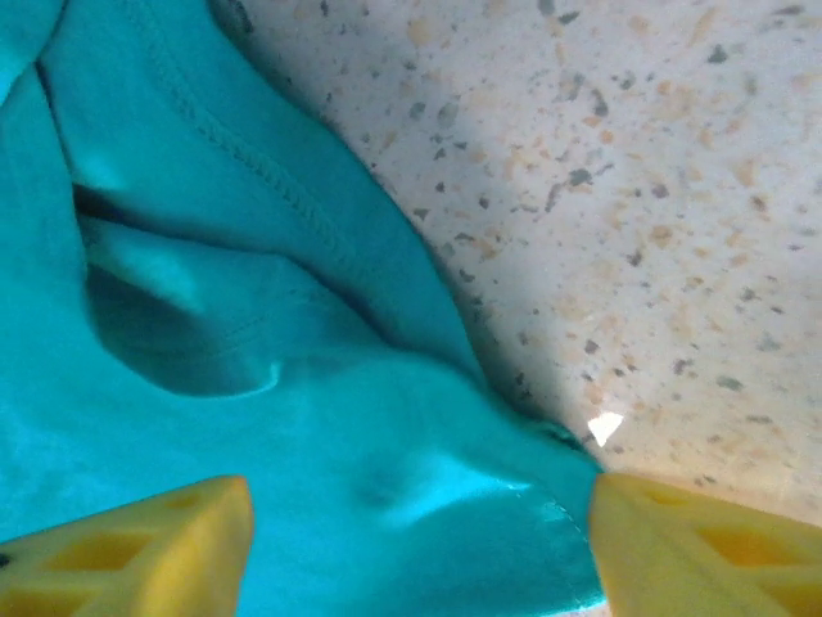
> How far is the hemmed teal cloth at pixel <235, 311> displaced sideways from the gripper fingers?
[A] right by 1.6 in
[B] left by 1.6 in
[B] left by 1.6 in
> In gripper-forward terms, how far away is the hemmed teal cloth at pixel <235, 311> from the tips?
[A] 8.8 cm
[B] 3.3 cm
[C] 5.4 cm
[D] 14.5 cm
[B] 3.3 cm
